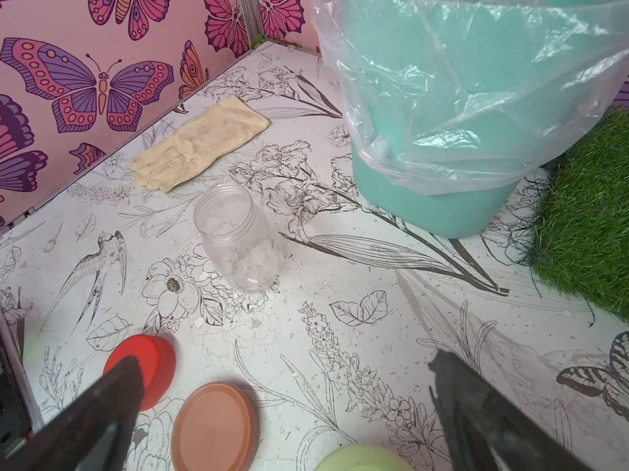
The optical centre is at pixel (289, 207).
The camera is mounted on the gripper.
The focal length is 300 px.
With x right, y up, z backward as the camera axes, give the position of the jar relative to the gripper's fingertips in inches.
(-2.2, 1.3, -7.9)
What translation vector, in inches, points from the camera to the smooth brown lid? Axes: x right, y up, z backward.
(-2.7, -8.0, -11.3)
